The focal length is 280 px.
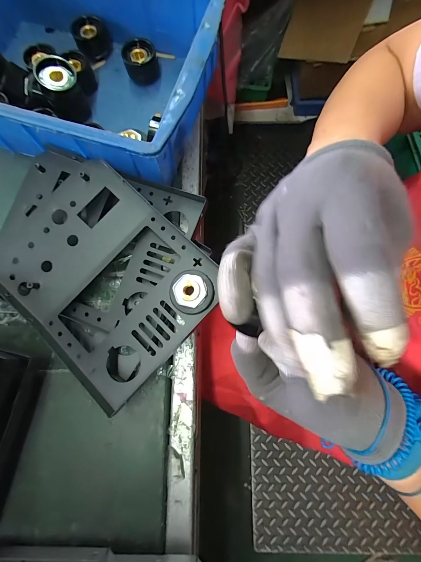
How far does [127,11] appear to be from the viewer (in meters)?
0.312

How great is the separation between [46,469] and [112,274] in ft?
0.609

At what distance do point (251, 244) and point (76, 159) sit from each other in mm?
235

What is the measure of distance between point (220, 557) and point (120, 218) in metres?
1.039

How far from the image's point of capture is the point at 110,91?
1.109 feet

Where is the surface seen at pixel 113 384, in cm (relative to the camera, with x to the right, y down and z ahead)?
(-8.4, 8.9, 24.2)

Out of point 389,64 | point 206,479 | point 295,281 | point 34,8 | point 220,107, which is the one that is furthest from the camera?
point 206,479

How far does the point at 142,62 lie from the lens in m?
0.322

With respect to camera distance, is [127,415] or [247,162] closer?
[127,415]

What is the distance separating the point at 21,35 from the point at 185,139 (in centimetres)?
27.2

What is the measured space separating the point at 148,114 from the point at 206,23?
4.19 inches

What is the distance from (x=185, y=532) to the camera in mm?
242

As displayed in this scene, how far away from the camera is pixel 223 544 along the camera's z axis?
83.7 cm

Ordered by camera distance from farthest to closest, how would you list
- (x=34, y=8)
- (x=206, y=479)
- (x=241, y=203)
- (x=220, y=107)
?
(x=241, y=203) > (x=206, y=479) > (x=220, y=107) > (x=34, y=8)

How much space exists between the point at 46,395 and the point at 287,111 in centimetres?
123.8

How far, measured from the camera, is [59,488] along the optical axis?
0.247 meters

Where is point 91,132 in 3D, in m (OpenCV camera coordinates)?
(-0.099, -0.123, 0.232)

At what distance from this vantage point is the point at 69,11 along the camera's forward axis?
337mm

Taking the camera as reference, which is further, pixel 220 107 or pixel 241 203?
pixel 241 203

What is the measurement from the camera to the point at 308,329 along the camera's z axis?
10.7 centimetres

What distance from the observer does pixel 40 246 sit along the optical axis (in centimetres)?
26.5

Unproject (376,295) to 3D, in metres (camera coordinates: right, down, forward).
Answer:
(0.061, 0.005, 0.103)

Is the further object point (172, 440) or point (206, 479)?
point (206, 479)
